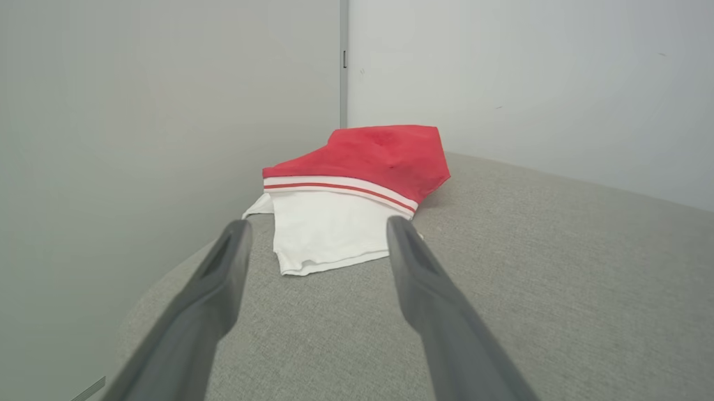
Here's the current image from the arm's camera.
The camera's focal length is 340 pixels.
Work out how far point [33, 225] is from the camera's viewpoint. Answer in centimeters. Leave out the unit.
36.1
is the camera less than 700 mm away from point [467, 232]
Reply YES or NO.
YES
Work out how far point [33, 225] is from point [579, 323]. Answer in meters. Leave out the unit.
0.551
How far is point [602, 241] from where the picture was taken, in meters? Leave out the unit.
0.337
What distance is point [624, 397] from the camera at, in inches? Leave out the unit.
8.2
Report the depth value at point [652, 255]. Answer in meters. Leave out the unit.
0.318
